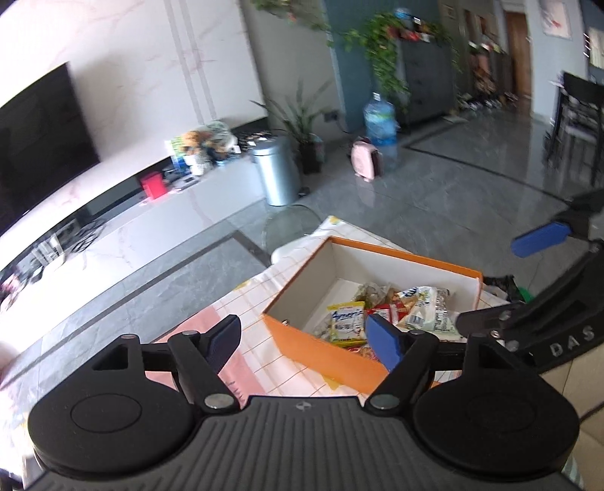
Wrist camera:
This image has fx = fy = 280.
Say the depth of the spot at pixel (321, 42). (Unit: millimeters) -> Estimated at 1840 millimeters.
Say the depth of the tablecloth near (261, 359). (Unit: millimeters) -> Estimated at 469 millimeters.
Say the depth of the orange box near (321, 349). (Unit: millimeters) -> Estimated at 362 millimeters.
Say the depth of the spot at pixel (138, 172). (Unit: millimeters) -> Estimated at 1529 millimeters.
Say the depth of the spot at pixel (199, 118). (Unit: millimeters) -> Estimated at 1617 millimeters.
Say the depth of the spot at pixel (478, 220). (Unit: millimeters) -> Estimated at 1268 millimeters.
